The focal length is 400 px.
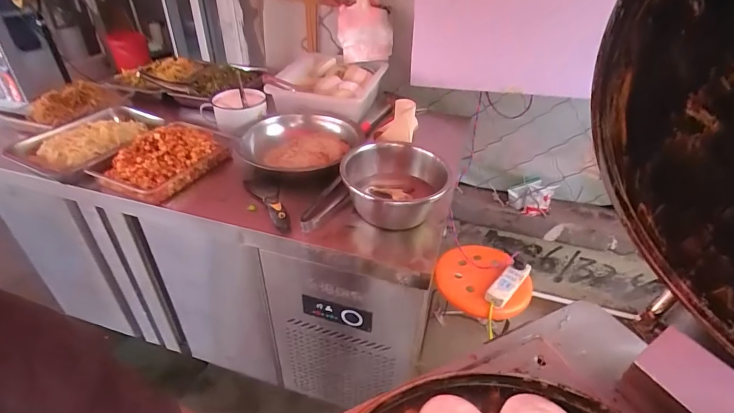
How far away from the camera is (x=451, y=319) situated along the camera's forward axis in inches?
62.03

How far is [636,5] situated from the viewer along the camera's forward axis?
36.3 centimetres

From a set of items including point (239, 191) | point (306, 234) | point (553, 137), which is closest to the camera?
point (306, 234)

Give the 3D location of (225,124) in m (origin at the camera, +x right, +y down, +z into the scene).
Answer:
(-0.366, -0.212, 1.031)

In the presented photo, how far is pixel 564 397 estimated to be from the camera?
57.8 centimetres

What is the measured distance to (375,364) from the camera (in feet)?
3.060

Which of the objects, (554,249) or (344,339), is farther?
(554,249)

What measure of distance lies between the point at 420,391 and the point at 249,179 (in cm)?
56.0

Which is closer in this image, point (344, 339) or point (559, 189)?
point (344, 339)

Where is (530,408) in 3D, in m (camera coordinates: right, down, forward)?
(0.232, 0.287, 0.564)

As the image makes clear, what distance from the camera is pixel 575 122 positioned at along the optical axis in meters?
1.220

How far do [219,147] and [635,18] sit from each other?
2.718 ft

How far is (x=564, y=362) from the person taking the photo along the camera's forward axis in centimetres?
68.5

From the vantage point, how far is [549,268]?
5.254 ft

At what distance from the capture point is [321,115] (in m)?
1.041

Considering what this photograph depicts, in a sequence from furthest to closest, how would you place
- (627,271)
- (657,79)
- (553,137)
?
(627,271)
(553,137)
(657,79)

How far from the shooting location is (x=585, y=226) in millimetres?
1385

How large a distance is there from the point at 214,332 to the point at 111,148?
52.6cm

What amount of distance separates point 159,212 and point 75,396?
0.684 metres

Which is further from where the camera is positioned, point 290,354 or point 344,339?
point 290,354

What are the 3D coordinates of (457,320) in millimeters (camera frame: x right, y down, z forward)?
(360, 453, 1575)

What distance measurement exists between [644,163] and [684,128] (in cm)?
7.2

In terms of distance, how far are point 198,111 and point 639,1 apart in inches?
41.46
